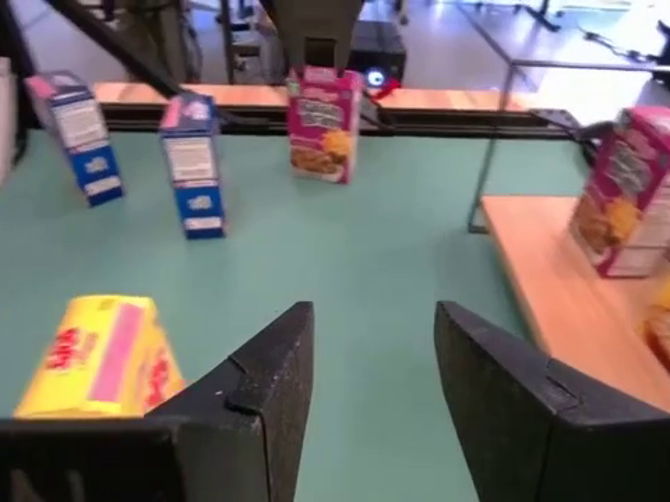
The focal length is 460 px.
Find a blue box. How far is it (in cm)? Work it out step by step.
Pixel: (63, 102)
Endpoints: (60, 145), (102, 120)
Apparent span = √((102 - 60)² + (145 - 120)²) = 49 px
Real span ≈ 4.6 cm
Distance = focal length · real span / apparent span = 460 · 4.6 / 49 = 43.2 cm
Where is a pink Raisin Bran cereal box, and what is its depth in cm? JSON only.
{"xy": [662, 159], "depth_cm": 31.4}
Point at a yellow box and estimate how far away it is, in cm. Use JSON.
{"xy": [108, 374], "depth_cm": 20.3}
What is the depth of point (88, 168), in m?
0.47
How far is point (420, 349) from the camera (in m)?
0.37
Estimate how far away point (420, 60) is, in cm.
319.9
